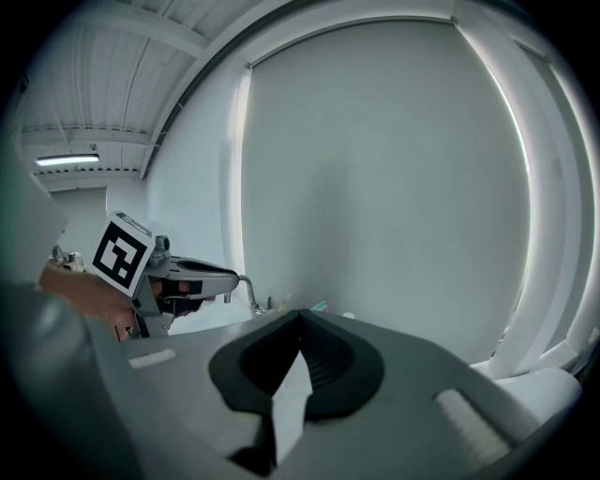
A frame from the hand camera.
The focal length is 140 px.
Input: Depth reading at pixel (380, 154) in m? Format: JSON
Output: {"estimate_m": 0.45}
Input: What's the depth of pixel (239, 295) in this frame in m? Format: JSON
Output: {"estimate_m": 0.77}
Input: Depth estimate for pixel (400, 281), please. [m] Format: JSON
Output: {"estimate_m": 0.47}
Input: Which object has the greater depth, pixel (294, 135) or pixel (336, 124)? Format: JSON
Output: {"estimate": "pixel (294, 135)"}
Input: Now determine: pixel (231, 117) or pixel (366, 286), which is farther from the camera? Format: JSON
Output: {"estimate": "pixel (231, 117)"}
